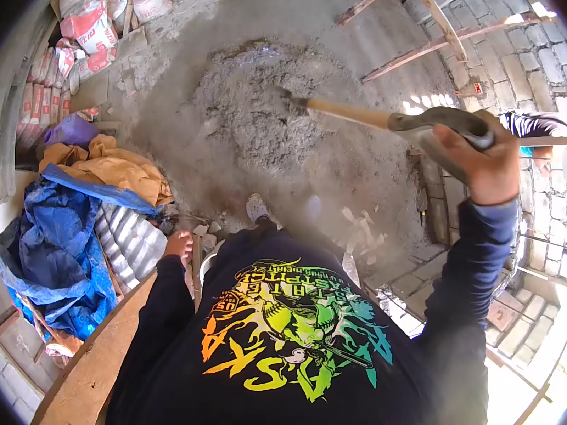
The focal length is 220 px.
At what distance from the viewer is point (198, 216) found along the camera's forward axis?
4.422 feet

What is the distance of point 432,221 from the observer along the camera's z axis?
1520 mm

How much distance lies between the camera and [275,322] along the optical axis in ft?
0.71

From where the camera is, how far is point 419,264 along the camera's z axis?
4.393 ft

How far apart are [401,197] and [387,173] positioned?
230 mm

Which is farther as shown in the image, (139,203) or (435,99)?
(435,99)

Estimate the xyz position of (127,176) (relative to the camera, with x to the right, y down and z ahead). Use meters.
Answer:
(-0.856, -0.203, 0.958)

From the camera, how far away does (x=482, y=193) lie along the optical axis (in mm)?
145

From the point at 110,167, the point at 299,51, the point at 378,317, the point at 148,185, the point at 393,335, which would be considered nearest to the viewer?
the point at 393,335

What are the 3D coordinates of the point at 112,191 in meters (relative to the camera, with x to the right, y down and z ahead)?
(-0.871, -0.111, 0.855)

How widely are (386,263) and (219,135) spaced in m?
1.50

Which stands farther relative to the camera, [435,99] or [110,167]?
[435,99]

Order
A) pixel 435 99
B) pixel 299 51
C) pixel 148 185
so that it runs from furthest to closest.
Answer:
pixel 435 99 > pixel 299 51 > pixel 148 185

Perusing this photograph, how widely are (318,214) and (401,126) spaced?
3.869 feet

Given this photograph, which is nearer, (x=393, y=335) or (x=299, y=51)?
(x=393, y=335)

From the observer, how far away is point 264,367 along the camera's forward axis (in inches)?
6.24

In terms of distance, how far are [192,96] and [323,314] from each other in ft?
4.71

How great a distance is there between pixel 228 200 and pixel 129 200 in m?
0.64

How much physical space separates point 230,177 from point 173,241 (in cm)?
82.6

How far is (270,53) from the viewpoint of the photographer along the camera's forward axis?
1.13 metres

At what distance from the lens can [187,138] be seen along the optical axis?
128.2 centimetres

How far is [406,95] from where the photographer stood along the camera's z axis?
1400 millimetres

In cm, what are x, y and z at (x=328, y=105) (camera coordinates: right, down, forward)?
(10.9, -26.3, 48.1)
